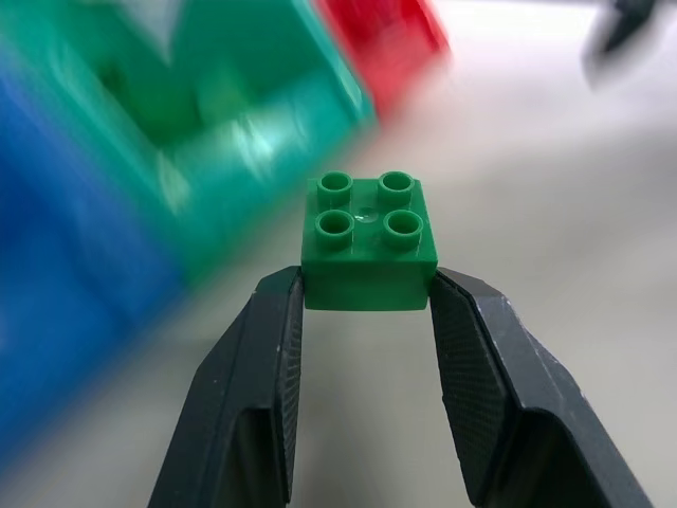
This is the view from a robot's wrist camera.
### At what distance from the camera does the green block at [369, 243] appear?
Roughly 3.9 in.

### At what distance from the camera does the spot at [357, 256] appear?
Roughly 3.8 in.

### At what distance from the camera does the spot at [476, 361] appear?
Roughly 2.8 in.

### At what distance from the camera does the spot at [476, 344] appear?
Roughly 2.8 in.

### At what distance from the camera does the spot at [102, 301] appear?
Roughly 3.6 in.

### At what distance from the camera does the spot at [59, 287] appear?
Roughly 3.5 in.

